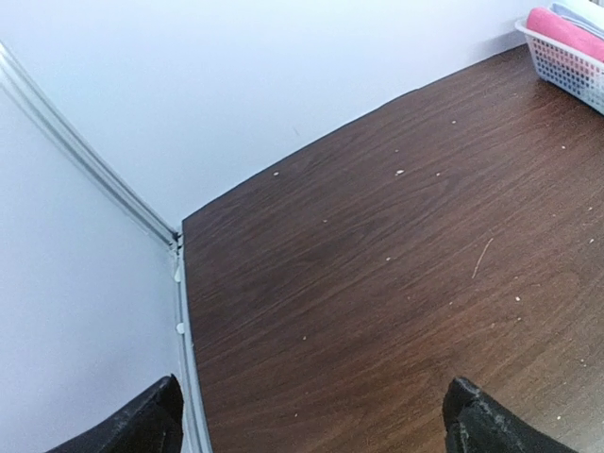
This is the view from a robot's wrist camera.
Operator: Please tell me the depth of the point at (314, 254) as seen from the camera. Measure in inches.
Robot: Approximately 15.8 in.
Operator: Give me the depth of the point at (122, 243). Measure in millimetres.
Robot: Approximately 446 mm.
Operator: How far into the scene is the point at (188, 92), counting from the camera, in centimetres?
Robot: Approximately 43.2 cm.
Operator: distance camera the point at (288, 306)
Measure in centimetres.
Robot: Approximately 37.2 cm.
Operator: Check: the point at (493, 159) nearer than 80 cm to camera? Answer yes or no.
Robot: Yes.
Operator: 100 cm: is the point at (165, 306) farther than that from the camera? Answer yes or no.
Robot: No.
